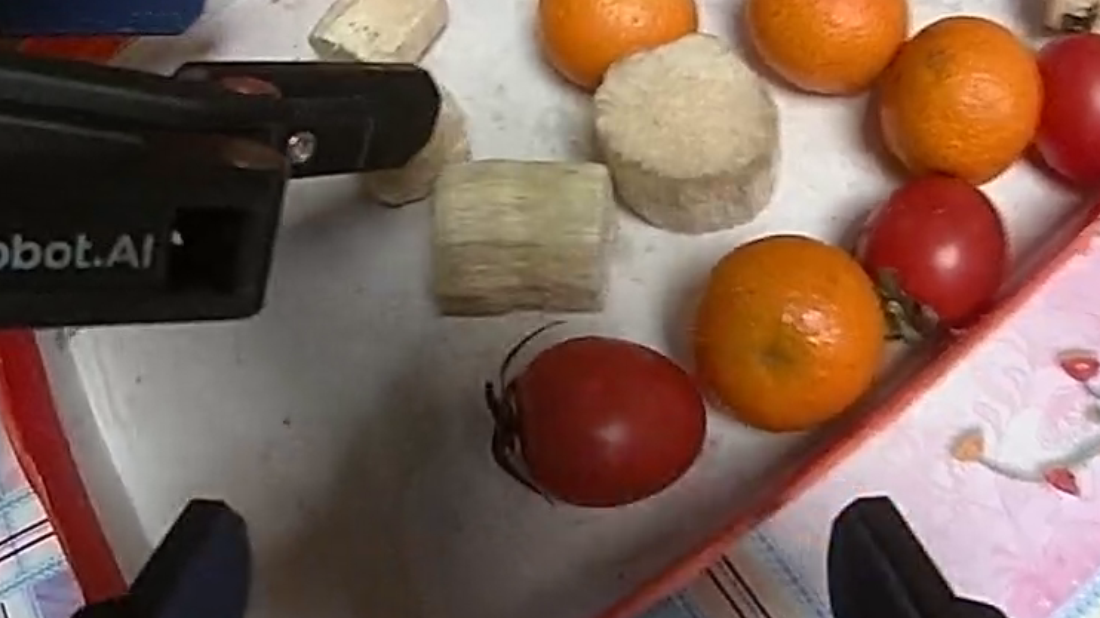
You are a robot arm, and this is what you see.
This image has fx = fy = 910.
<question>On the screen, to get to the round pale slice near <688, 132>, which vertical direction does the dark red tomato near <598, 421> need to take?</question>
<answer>up</answer>
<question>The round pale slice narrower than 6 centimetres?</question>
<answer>Yes</answer>
